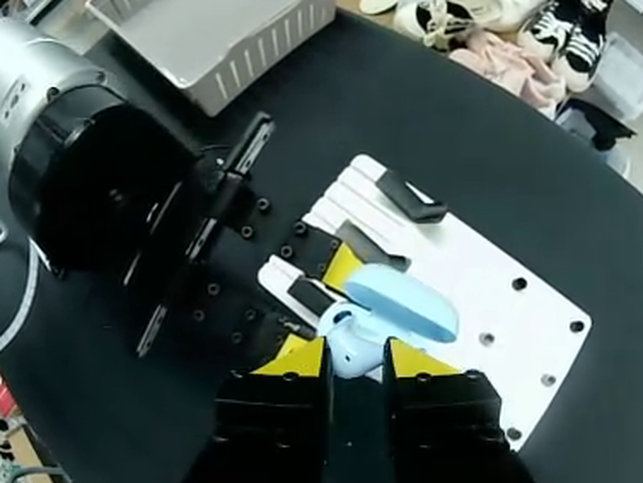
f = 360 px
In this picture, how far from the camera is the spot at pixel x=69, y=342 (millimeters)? 331
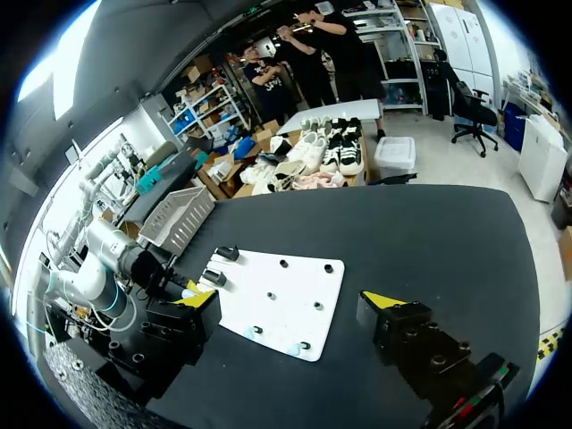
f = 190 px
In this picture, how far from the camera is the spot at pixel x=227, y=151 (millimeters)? 3157
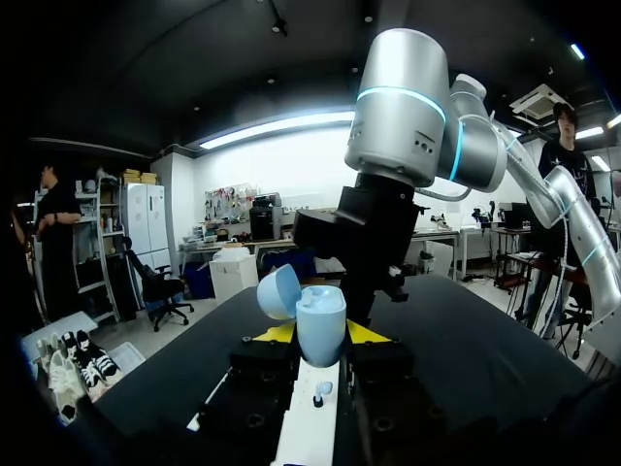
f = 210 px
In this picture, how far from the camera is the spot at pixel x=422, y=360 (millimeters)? 242
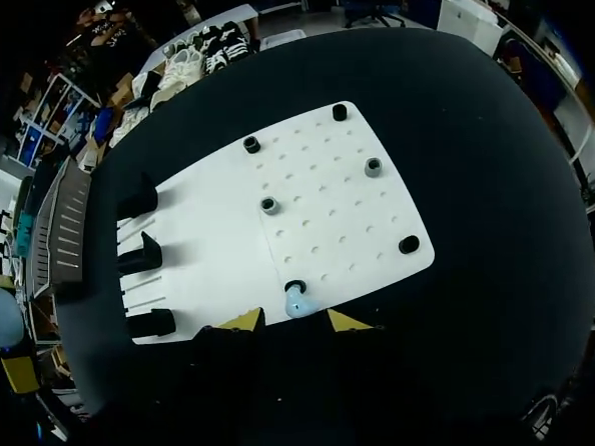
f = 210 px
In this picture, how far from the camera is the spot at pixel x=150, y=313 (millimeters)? 131
